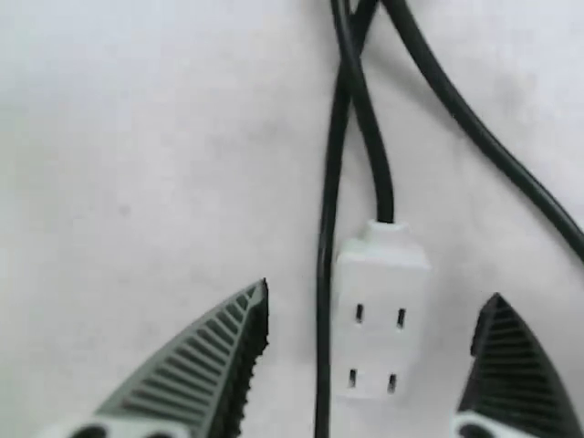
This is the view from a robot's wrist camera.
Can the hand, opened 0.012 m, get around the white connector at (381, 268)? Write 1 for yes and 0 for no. 0
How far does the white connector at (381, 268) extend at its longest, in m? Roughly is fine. 0.06 m
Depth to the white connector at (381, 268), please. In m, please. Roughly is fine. 0.12 m
